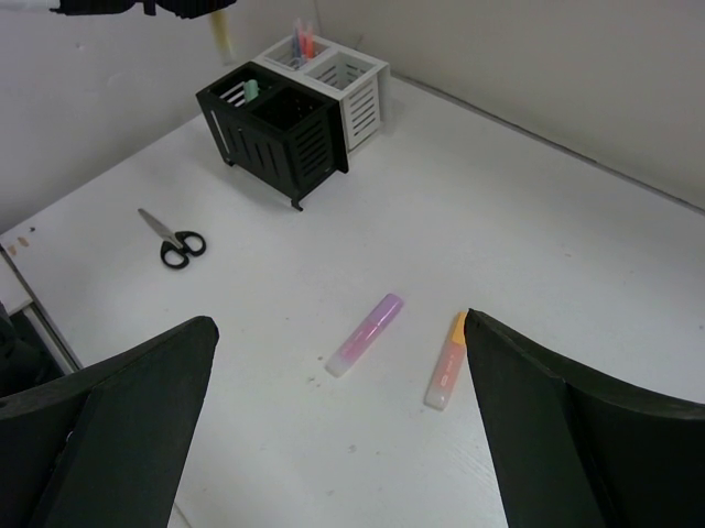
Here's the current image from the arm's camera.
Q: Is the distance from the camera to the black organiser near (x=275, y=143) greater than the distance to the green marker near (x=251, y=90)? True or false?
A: False.
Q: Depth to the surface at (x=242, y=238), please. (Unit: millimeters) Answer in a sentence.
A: The distance between the lens and the surface at (x=242, y=238) is 628 millimeters.
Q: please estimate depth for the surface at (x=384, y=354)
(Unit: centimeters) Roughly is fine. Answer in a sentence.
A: Looking through the camera, the surface at (x=384, y=354) is about 51 centimeters away.
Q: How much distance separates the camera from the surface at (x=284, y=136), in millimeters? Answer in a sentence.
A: From the lens, the surface at (x=284, y=136) is about 548 millimeters away.
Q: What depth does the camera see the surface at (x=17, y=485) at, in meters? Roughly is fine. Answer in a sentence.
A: The range from the camera to the surface at (x=17, y=485) is 0.06 meters.
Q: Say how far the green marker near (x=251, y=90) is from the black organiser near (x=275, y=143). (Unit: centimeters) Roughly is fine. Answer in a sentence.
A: The green marker near (x=251, y=90) and the black organiser near (x=275, y=143) are 16 centimeters apart.
